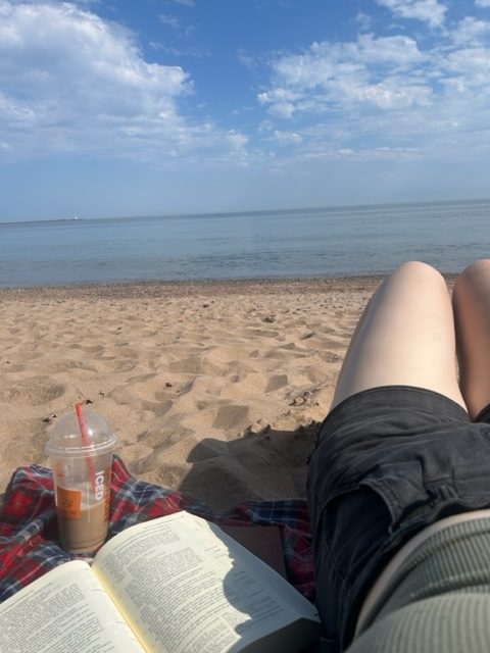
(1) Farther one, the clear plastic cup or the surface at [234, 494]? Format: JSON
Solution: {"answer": "surface at [234, 494]"}
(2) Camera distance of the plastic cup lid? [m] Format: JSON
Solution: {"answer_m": 1.23}
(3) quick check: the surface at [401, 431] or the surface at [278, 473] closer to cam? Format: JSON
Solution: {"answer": "surface at [401, 431]"}
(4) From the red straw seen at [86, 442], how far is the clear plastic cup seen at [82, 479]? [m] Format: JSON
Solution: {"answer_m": 0.05}
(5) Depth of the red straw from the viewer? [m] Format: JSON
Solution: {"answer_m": 1.22}
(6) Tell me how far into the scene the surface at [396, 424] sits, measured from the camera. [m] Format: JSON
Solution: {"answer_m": 1.09}
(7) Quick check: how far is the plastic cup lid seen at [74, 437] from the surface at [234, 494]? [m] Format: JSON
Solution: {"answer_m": 0.39}
